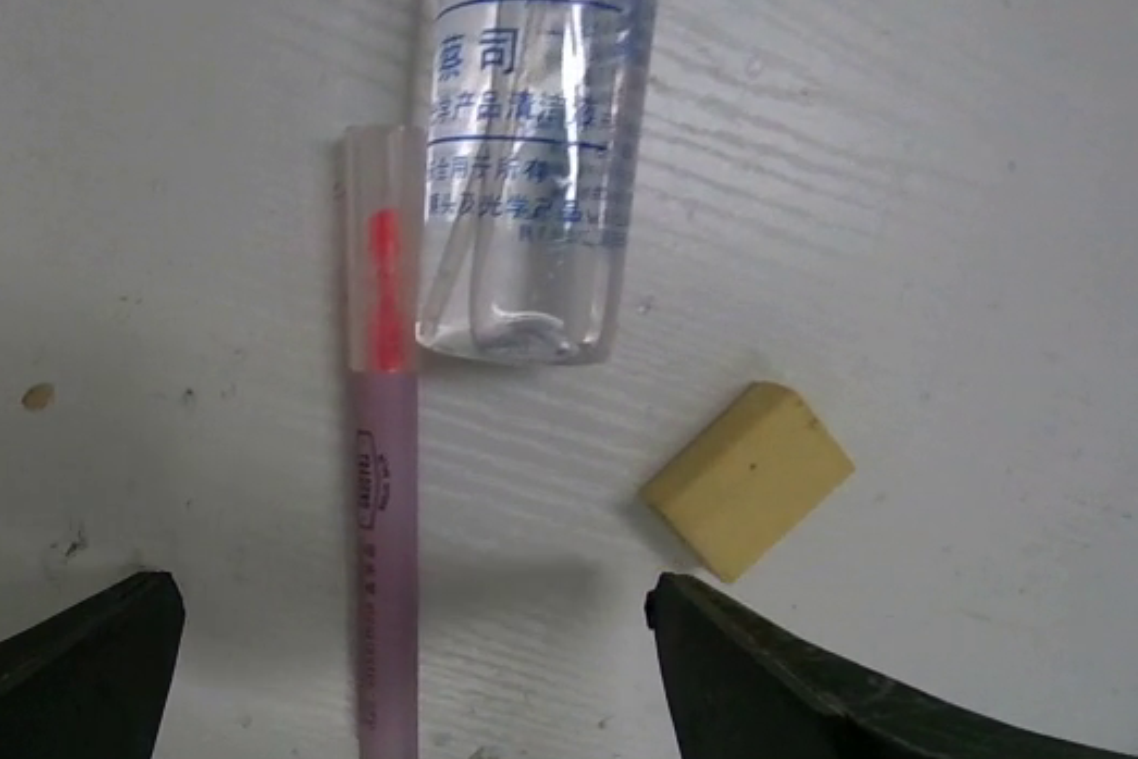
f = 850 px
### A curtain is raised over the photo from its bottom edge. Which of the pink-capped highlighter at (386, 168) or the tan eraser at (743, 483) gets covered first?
the tan eraser

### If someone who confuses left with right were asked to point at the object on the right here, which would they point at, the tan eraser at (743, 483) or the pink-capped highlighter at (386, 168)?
the pink-capped highlighter

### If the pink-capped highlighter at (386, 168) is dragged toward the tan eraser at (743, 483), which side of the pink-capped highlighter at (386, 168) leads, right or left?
right

